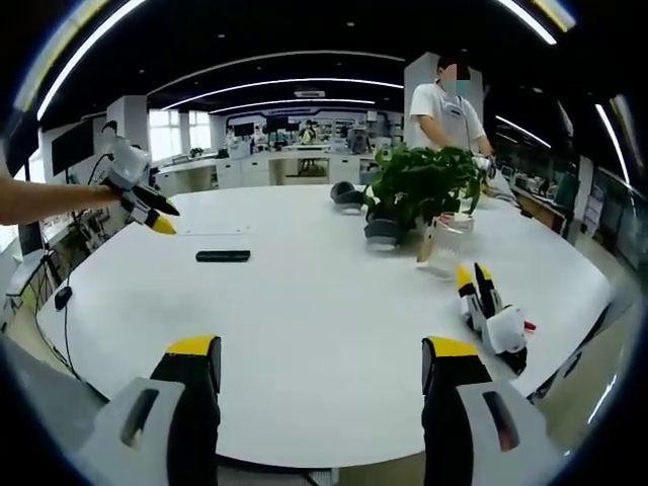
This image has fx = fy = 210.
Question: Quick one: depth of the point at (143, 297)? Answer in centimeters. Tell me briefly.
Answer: Its depth is about 35.2 cm.

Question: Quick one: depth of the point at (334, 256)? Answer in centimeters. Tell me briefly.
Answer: Its depth is about 52.0 cm.

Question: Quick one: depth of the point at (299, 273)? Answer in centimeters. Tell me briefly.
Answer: Its depth is about 46.0 cm.

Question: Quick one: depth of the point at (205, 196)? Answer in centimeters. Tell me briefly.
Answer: Its depth is about 101.2 cm.

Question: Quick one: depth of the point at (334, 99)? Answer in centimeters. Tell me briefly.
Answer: Its depth is about 370.0 cm.

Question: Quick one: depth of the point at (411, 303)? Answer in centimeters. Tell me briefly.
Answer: Its depth is about 37.8 cm.

